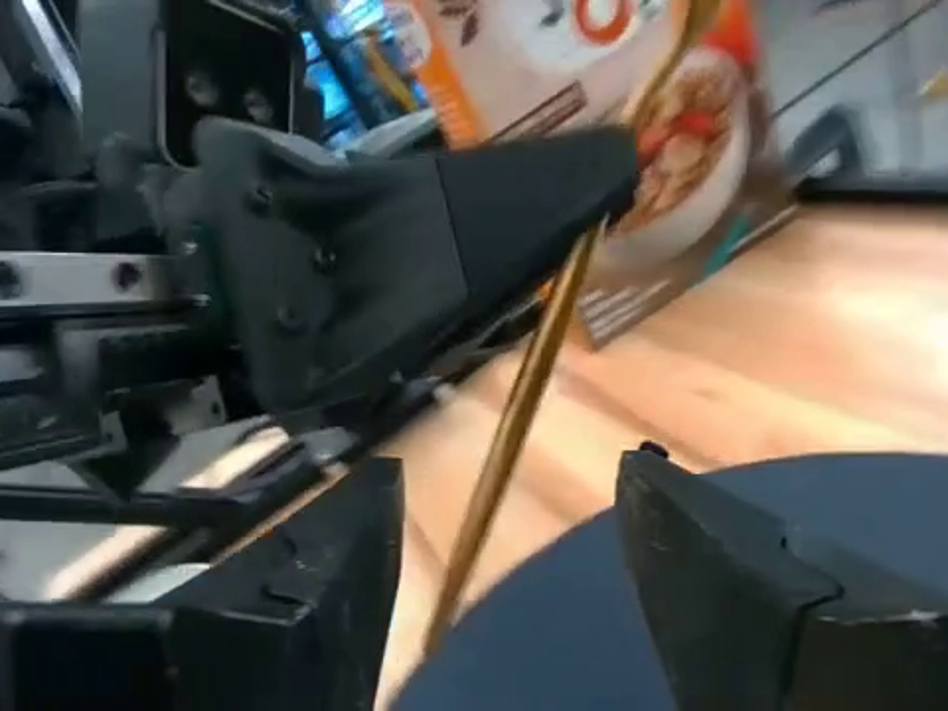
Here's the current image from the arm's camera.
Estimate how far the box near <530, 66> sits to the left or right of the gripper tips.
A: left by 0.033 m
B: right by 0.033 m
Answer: B
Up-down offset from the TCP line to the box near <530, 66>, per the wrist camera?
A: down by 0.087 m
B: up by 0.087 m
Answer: B
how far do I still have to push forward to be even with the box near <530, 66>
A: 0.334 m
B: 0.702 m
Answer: A
